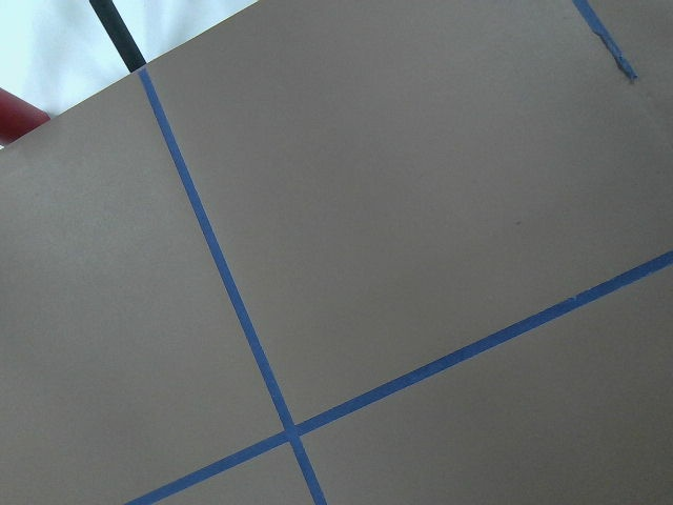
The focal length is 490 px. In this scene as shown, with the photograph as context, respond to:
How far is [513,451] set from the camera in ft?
1.311

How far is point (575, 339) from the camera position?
402mm

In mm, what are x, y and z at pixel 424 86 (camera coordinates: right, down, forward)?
(81, -157, 456)

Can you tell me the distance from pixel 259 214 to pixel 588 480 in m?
0.360

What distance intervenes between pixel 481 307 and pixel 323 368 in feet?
0.486

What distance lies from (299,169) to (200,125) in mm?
116

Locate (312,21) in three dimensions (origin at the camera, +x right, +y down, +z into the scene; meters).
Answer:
(-0.024, -0.233, 0.487)

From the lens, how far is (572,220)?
415 millimetres

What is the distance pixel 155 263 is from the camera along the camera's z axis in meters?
0.482

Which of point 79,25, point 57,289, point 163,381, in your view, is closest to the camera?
point 163,381

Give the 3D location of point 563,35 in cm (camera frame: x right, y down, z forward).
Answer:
(20.3, -19.8, 43.9)

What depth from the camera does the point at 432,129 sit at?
0.449 metres

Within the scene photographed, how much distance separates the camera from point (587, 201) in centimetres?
41.5

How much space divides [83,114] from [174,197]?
147mm

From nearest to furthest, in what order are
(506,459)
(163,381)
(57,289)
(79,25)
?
1. (506,459)
2. (163,381)
3. (57,289)
4. (79,25)

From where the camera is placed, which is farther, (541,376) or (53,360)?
(53,360)

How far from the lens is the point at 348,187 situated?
1.497 feet

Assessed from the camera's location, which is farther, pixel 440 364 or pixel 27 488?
pixel 27 488

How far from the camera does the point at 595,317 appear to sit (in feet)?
1.318

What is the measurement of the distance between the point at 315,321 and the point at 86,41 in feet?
1.659

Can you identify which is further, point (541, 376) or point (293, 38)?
point (293, 38)

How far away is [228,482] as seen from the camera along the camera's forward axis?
0.439 m

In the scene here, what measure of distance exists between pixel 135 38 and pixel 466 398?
1.944 feet
